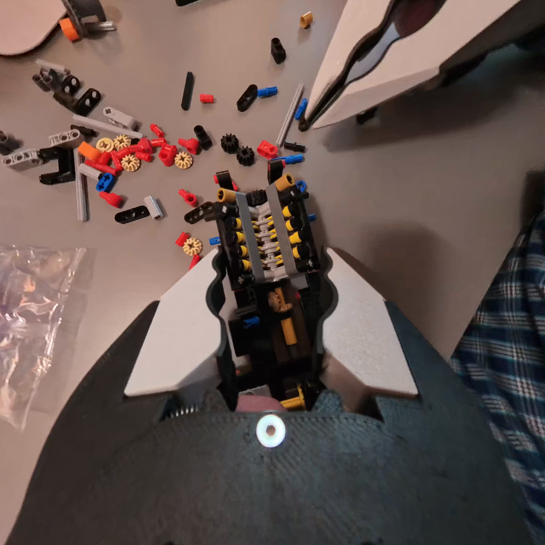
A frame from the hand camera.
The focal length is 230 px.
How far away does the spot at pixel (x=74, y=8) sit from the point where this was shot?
about 16.8 cm
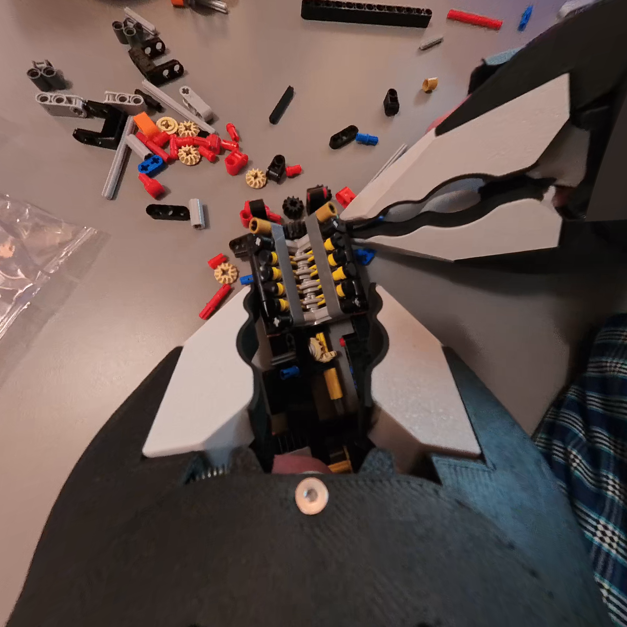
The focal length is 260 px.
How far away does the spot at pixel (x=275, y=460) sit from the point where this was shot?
about 13.8 cm
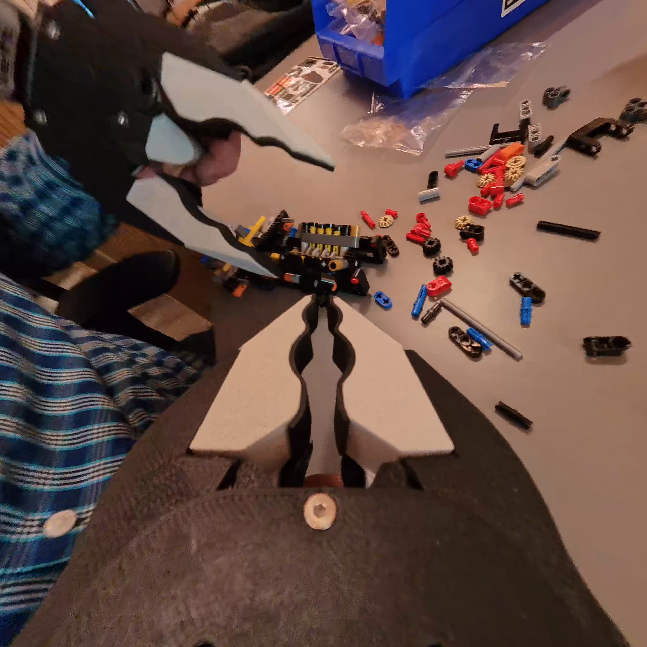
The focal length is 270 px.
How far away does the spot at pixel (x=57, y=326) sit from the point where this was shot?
about 19.1 cm
